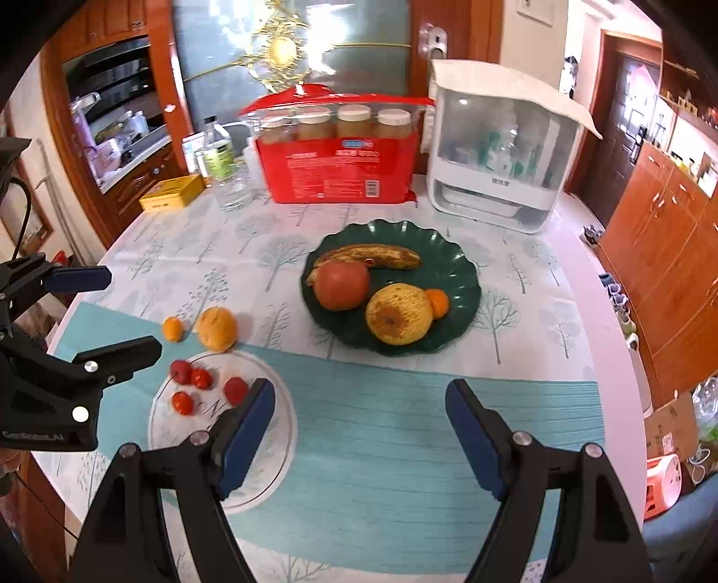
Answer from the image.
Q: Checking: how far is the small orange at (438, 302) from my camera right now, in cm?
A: 31.0 cm.
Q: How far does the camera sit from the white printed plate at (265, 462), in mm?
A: 236 mm from the camera.
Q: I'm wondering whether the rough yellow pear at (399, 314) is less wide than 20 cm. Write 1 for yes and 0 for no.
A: 1
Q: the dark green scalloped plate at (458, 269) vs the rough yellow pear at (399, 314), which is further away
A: It would be the dark green scalloped plate.
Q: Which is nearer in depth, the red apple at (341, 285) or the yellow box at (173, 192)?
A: The red apple is closer to the camera.
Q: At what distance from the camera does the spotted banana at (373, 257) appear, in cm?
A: 36.3 cm.
